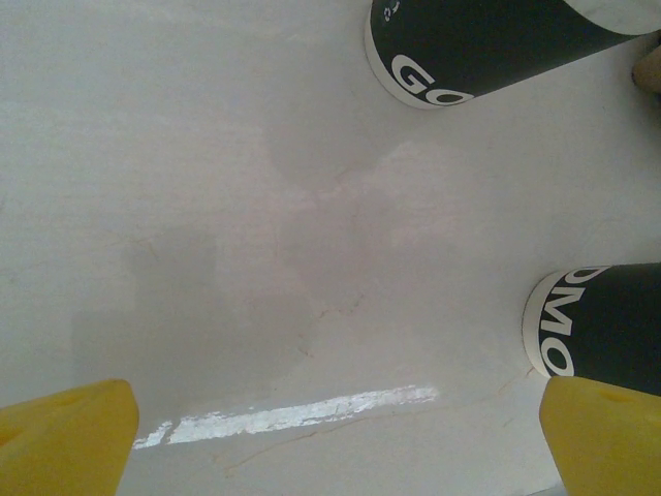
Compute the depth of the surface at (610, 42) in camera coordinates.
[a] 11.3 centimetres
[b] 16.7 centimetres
[a]
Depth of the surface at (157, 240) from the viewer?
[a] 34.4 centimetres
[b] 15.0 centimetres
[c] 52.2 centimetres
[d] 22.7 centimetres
[b]
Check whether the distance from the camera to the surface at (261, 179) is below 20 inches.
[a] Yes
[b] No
[a]
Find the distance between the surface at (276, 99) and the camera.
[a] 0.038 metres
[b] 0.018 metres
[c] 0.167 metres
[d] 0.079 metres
[c]
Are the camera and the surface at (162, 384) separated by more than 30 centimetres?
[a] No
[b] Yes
[a]
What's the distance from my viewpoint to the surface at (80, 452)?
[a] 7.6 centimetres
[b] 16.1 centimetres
[a]
